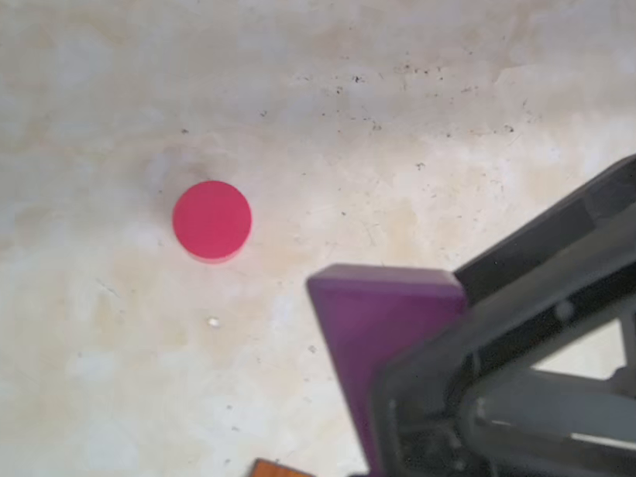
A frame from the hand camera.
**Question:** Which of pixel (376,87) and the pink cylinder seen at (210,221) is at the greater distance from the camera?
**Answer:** pixel (376,87)

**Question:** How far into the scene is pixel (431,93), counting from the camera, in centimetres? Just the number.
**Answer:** 27.4

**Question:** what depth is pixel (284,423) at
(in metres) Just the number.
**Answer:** 0.245

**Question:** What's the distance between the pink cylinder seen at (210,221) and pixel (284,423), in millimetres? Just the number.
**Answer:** 92

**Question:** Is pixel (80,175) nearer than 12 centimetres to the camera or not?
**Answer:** No

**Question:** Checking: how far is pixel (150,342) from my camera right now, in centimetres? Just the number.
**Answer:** 23.8

